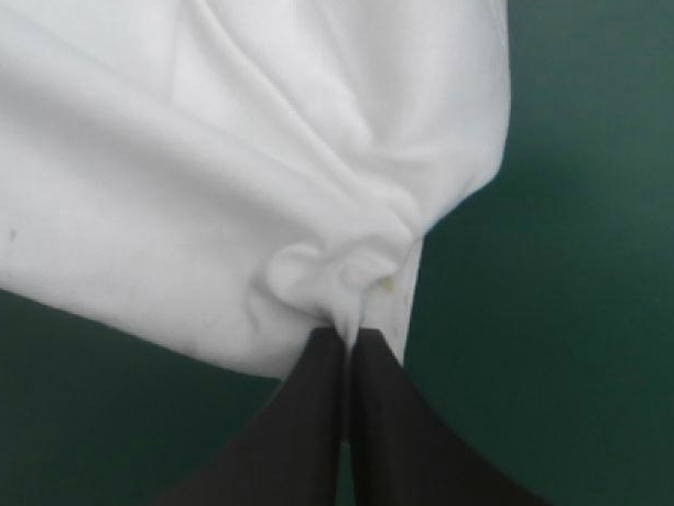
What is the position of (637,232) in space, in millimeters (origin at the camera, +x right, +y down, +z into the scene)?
(86, -6, 156)

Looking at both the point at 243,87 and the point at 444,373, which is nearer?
the point at 243,87

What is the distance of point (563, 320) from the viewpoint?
0.171 meters

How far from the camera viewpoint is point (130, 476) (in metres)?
0.227

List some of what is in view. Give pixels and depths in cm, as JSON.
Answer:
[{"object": "fabric", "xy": [210, 151], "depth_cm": 13.8}]

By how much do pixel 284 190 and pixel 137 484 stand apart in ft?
0.516

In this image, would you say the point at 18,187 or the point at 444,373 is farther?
the point at 444,373

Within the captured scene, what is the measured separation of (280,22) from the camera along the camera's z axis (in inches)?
5.19

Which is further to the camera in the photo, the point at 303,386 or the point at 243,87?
the point at 243,87

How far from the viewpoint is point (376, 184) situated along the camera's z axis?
0.450 feet

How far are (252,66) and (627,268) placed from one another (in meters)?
0.121

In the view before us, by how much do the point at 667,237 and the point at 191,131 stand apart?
5.31 inches

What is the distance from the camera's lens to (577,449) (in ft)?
0.617

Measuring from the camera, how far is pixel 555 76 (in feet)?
0.471

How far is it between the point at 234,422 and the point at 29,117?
124 millimetres

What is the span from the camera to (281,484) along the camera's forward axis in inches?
2.60

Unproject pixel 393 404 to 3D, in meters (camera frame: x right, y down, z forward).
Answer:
(0.009, 0.024, 0.088)

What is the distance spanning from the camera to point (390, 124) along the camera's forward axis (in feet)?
0.435
